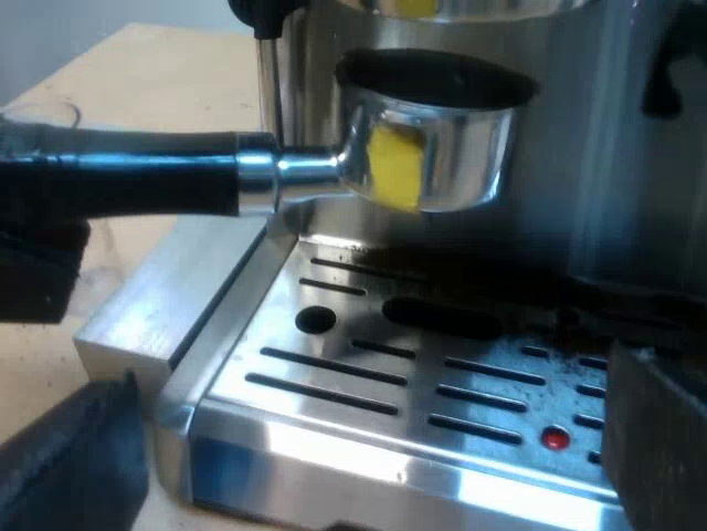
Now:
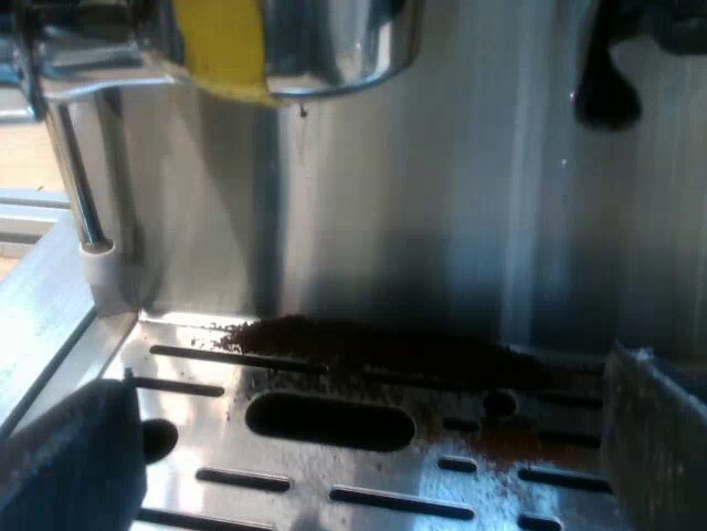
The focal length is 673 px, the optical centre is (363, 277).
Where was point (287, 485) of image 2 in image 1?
[414, 354]
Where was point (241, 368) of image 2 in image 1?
[376, 278]
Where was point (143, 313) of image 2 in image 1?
[300, 235]
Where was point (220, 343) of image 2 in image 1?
[360, 260]
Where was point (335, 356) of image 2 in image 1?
[445, 276]
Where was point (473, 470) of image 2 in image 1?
[546, 356]
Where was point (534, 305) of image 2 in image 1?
[599, 247]
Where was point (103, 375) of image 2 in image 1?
[277, 275]
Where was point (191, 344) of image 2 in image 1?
[339, 259]
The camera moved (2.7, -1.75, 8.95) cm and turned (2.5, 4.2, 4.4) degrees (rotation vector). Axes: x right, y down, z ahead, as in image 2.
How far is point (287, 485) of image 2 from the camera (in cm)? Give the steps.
Match in image 1: (414, 354)
Lens distortion: small
With the camera's turn undone = (414, 354) rotated by (-2.5, -4.2, -4.4) degrees = (372, 381)
Shift in y = 381 - 485 = -104 px
Pixels from centre = 381 - 277 = 104 px
Depth = (focal length × move down - pixels from centre × move ahead) / shift = (673 × (-1.75) - 104 × 8.95) / (-104) = (-1177.75 - 930.8) / (-104) = -2108.55 / (-104) = 20.3 cm
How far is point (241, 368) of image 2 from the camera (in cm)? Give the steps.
Match in image 1: (376, 278)
Lens distortion: small
With the camera's turn undone = (376, 278) rotated by (-2.5, -4.2, -4.4) degrees = (328, 308)
Shift in x = 328 - 241 = 87 px
Pixels from centre = 328 - 363 = -35 px
Depth = (focal length × move right - pixels from centre × move ahead) / shift = (673 × 2.7 - (-35) × 8.95) / 87 = (1817.1 - (-313.25)) / 87 = 2130.35 / 87 = 24.5 cm
